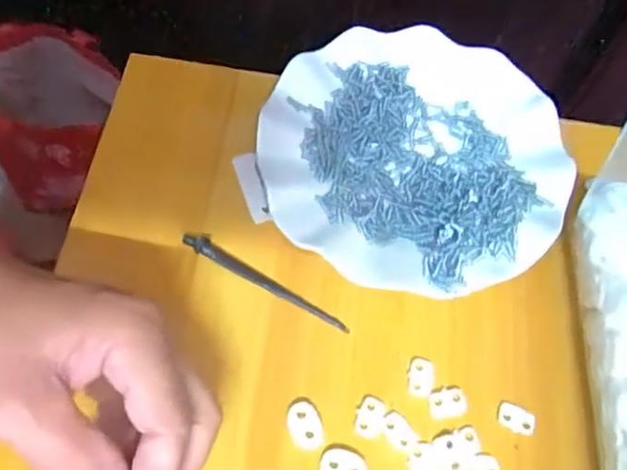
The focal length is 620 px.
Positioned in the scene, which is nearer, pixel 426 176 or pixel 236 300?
pixel 236 300

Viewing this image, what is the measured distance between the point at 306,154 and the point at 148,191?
98 millimetres

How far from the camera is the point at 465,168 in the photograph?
1.257 feet

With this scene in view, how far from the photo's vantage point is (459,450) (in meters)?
0.31

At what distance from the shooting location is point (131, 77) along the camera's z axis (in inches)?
15.84

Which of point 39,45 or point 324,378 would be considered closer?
point 324,378

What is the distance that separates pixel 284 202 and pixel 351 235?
0.139 feet

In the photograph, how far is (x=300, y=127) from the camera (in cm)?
38.0

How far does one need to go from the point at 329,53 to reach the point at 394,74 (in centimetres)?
4.5

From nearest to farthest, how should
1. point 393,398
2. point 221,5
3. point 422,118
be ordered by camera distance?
1. point 393,398
2. point 422,118
3. point 221,5

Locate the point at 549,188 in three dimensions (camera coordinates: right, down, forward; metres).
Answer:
(0.141, -0.028, 0.373)

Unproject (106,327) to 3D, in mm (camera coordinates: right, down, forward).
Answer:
(-80, 36, 240)

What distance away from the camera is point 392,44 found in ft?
1.34

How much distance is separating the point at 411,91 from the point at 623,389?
217 millimetres

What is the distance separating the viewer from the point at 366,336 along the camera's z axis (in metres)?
0.34

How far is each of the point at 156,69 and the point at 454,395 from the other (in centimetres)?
27.5

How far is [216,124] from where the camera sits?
392 millimetres

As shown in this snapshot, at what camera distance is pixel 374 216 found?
0.36 metres

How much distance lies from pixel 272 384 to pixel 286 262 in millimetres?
70

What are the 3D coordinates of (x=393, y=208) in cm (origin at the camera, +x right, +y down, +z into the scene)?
(4.7, -1.6, 36.6)

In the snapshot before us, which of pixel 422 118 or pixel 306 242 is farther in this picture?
pixel 422 118

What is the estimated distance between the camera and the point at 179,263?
347 mm

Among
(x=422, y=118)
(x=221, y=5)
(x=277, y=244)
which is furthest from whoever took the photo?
(x=221, y=5)
